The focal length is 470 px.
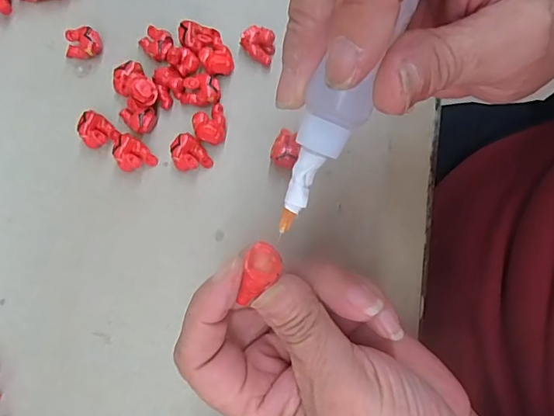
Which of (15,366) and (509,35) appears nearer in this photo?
(509,35)

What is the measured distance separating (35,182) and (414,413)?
0.776 feet

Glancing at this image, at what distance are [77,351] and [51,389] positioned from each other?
22 mm

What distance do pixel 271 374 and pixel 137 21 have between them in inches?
8.75

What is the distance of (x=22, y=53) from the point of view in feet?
0.969

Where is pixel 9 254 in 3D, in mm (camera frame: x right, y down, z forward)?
(-150, 26, 264)

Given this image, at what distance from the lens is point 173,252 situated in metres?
0.261

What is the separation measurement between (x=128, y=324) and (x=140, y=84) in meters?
0.131

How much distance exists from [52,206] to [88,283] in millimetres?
51

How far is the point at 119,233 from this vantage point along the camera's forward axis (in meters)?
0.264

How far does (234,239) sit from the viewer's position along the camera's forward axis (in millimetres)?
265

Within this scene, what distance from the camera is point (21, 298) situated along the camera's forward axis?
0.848ft

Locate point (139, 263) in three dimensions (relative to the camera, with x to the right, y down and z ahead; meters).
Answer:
(-0.076, 0.031, 0.260)

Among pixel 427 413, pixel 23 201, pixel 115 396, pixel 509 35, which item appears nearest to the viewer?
pixel 509 35

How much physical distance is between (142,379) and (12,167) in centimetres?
14.7

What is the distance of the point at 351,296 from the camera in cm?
18.8

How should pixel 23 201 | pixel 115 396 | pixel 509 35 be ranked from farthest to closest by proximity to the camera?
pixel 23 201 > pixel 115 396 > pixel 509 35

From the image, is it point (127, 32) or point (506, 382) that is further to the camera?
point (127, 32)

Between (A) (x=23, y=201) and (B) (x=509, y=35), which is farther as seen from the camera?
(A) (x=23, y=201)

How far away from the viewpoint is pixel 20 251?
0.869 ft

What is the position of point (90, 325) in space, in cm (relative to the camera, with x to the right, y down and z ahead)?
(-10.1, 6.3, 25.5)

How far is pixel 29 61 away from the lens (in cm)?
29.5

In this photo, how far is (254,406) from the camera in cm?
18.1
